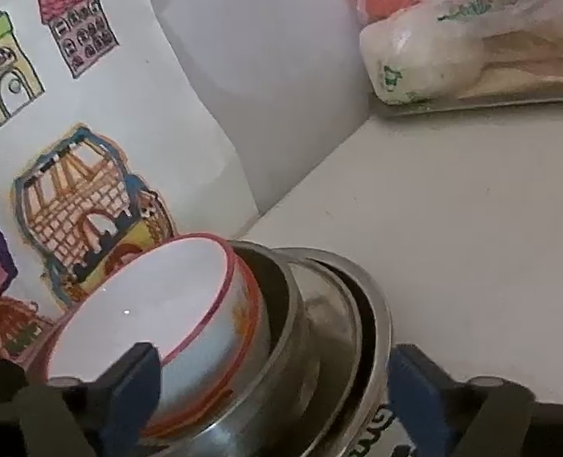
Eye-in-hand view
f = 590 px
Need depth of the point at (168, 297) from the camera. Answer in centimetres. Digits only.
21.5
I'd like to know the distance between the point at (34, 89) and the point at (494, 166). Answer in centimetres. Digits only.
26.0
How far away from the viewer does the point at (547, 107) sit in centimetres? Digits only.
34.5
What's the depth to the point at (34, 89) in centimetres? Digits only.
29.4
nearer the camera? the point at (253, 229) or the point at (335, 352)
point at (335, 352)
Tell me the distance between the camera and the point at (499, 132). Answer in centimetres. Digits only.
34.8
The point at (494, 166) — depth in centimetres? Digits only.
32.3
